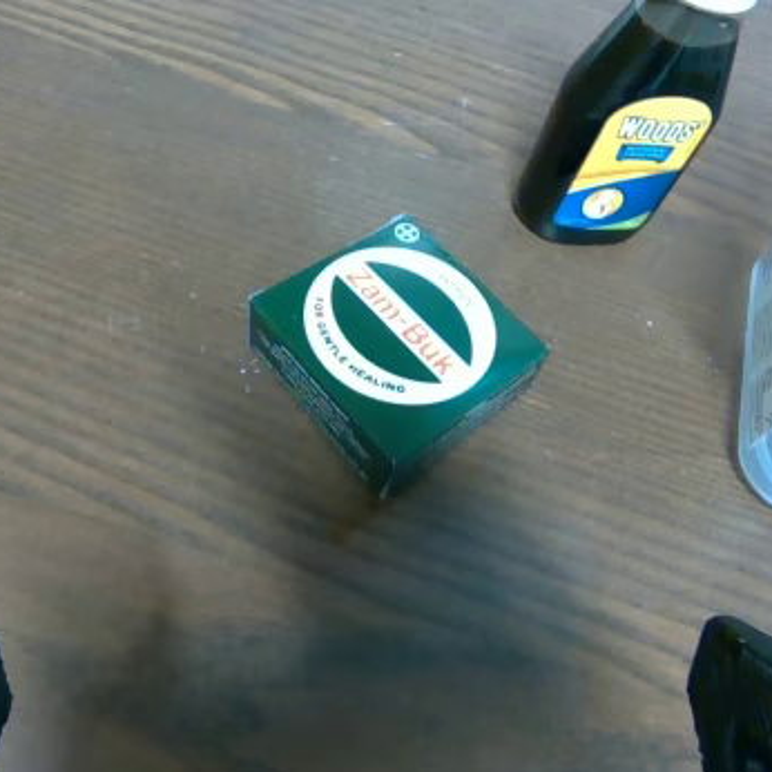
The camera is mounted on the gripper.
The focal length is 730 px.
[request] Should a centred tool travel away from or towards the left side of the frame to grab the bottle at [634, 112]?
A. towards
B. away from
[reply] B
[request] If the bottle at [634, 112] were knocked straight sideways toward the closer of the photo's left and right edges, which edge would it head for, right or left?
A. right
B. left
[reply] A
